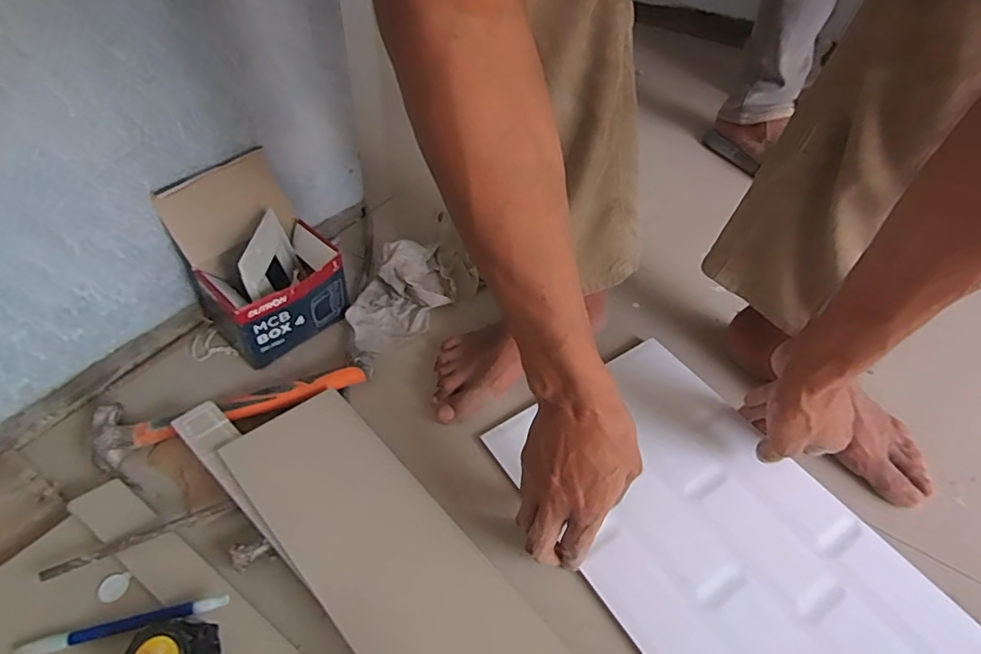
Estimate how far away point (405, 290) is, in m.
0.64
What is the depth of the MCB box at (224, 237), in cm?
59.2
